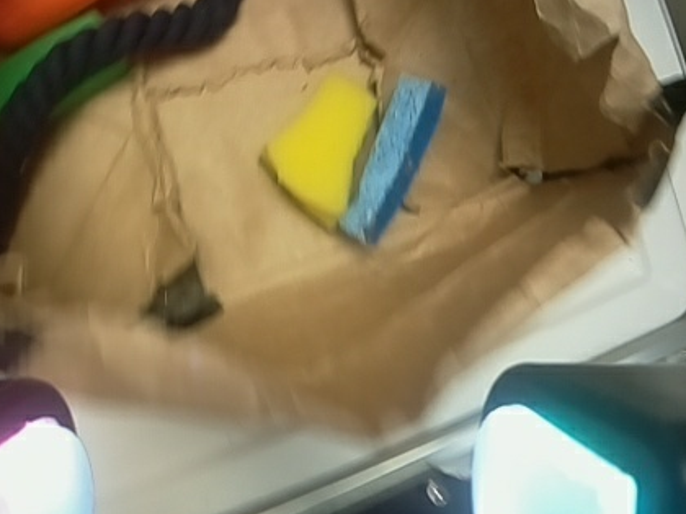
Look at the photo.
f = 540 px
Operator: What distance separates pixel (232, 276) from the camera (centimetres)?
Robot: I'd estimate 24.5 cm.
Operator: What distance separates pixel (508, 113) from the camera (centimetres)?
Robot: I'd estimate 26.4 cm.
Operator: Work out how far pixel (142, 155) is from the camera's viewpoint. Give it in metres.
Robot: Pixel (142, 155) sits about 0.232 m away.
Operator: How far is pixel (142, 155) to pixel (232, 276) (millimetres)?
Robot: Close to 69 mm.
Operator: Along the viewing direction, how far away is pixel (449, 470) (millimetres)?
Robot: Its depth is about 270 mm.
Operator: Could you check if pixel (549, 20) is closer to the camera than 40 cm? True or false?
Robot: True.
